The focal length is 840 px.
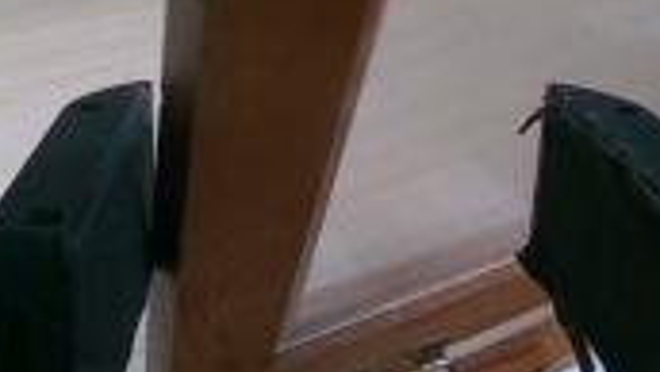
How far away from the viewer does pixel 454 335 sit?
160 mm

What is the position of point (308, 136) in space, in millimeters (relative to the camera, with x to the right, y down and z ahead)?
(-2, -5, 84)

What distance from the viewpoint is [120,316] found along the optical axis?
3.37 inches

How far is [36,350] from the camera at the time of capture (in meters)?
0.074

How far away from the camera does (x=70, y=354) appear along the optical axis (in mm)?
73

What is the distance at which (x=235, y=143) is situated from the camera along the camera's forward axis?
8.2cm

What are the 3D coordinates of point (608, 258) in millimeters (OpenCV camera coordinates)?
(28, 7, 87)

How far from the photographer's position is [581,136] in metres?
0.092

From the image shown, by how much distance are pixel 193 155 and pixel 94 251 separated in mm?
13

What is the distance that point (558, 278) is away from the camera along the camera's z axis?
0.320ft

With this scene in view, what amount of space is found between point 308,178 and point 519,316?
9.2cm

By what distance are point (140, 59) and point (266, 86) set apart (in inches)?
6.26

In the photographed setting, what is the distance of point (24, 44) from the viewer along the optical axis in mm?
218

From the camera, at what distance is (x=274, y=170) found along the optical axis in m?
0.086

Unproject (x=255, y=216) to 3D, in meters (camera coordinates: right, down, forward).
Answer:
(-0.008, 0.003, 0.090)

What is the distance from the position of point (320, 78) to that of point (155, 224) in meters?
0.029
